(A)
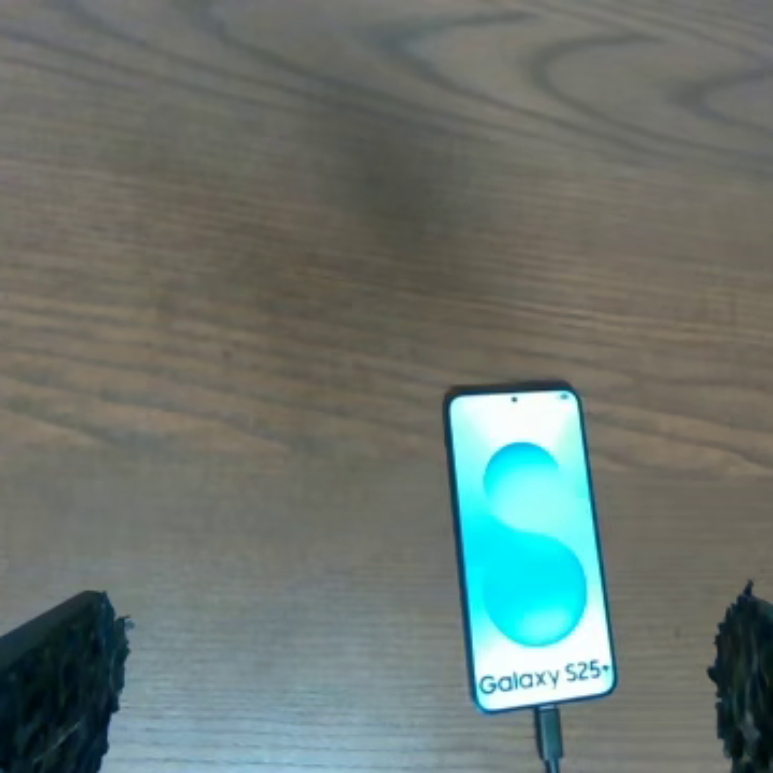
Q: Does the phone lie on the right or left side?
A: right
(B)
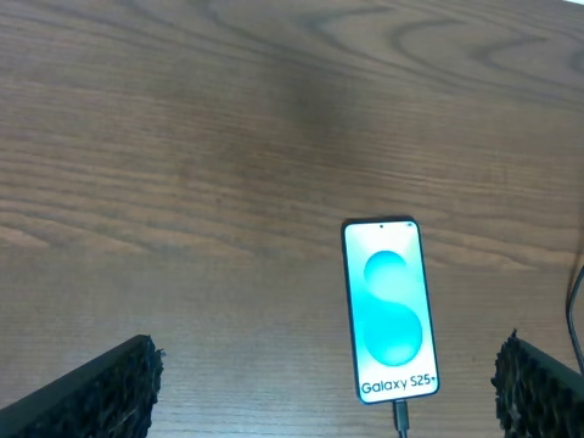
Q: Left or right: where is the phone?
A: right
